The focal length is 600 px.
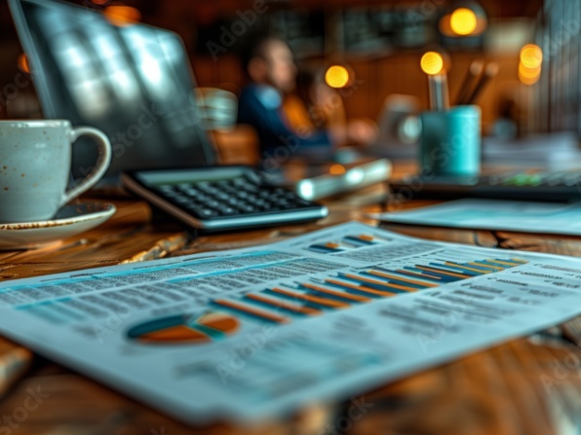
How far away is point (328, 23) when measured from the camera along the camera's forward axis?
7915 millimetres

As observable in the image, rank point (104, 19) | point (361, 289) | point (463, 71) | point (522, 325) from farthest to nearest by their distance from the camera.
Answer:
point (463, 71) → point (104, 19) → point (361, 289) → point (522, 325)

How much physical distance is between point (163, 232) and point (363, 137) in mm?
4199

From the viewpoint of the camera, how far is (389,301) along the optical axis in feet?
1.01

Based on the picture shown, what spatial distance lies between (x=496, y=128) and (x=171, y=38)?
4.21 meters

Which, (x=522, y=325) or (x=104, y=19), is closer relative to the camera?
(x=522, y=325)

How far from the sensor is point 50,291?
361 mm

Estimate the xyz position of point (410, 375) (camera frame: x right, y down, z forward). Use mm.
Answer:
(45, 60, 223)

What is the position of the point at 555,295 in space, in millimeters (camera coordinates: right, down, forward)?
(145, 43, 315)

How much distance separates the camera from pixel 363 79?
25.8 feet

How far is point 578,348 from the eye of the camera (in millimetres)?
247

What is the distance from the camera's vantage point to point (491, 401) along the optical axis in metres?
0.20

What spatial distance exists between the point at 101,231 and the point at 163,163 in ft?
1.30

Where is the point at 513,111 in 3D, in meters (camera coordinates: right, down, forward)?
(2.61, -1.25, 6.81)

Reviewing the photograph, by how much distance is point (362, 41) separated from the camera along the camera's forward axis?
783 centimetres

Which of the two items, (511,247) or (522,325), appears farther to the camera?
(511,247)

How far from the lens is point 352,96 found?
26.1 feet

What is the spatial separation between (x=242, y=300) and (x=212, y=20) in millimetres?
8066

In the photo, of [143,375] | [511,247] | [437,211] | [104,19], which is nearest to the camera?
[143,375]

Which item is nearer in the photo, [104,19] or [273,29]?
[104,19]

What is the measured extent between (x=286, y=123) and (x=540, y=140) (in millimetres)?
2162

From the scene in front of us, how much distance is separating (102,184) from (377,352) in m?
0.74

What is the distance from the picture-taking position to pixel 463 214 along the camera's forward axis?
694 mm
